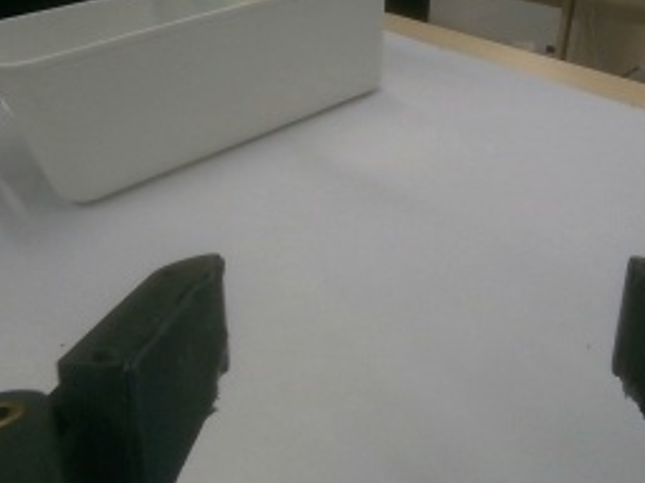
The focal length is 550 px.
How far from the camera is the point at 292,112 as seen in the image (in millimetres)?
409

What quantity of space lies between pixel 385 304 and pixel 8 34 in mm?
298

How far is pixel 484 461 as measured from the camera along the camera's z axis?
199mm

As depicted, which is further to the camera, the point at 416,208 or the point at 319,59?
the point at 319,59

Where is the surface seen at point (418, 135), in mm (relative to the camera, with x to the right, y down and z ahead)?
(71, -77, 397)

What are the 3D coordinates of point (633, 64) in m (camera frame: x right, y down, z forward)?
(1.190, -0.678, 2.003)

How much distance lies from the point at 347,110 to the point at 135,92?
6.48 inches

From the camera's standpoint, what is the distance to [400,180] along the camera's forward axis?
1.153 feet

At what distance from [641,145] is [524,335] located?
0.669 feet

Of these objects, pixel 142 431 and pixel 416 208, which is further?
pixel 416 208

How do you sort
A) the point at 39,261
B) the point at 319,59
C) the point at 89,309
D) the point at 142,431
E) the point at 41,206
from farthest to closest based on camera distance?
the point at 319,59 → the point at 41,206 → the point at 39,261 → the point at 89,309 → the point at 142,431

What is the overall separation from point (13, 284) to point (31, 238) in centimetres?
3.9

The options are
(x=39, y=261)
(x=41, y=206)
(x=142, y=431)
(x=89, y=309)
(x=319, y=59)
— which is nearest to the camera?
(x=142, y=431)

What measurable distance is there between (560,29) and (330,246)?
5.328 ft

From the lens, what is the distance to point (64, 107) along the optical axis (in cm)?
32.0

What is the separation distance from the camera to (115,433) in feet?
0.219

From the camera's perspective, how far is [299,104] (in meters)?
0.409

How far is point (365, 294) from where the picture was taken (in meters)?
0.274

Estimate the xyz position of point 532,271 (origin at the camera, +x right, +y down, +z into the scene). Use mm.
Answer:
(109, 16, 275)

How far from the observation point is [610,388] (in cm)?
21.6

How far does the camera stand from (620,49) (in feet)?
6.088

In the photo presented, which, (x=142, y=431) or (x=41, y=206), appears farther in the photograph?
(x=41, y=206)

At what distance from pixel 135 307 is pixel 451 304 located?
0.205 meters
